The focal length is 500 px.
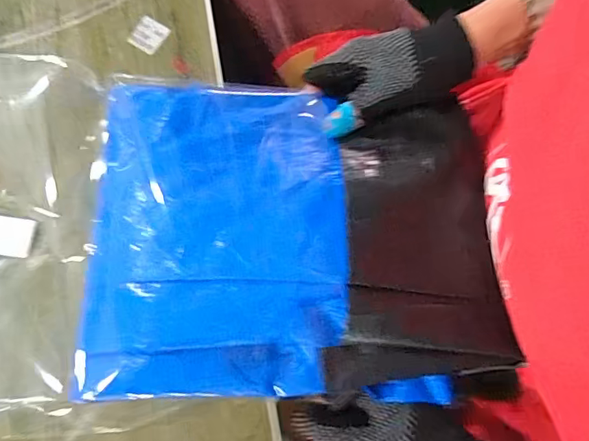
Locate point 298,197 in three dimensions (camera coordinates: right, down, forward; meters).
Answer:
(0.002, -0.015, 0.332)

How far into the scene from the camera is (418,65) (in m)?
0.362

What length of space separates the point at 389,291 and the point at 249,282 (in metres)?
0.085

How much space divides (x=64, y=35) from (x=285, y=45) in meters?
0.197

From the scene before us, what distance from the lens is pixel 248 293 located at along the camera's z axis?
296 mm

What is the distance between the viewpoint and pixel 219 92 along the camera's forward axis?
374 mm

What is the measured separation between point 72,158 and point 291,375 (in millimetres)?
236

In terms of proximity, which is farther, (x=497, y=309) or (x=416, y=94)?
(x=416, y=94)

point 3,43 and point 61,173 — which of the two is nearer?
point 61,173

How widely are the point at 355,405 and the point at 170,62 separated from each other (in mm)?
318

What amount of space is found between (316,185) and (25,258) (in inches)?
9.10

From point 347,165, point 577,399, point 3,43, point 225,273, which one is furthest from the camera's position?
point 3,43

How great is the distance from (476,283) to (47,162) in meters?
0.326

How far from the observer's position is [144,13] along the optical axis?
17.25 inches

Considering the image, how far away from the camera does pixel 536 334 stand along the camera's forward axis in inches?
10.91

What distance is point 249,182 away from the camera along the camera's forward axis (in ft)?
1.093

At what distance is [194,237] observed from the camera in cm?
30.9

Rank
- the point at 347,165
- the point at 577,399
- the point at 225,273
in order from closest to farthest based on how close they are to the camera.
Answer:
the point at 577,399
the point at 225,273
the point at 347,165

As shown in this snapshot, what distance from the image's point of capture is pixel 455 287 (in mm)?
311

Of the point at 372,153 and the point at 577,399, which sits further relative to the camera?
the point at 372,153

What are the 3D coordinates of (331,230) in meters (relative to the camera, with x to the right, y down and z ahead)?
(0.023, 0.007, 0.320)

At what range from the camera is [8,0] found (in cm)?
43.3

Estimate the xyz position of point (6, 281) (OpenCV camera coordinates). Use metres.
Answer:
(-0.221, 0.047, 0.367)
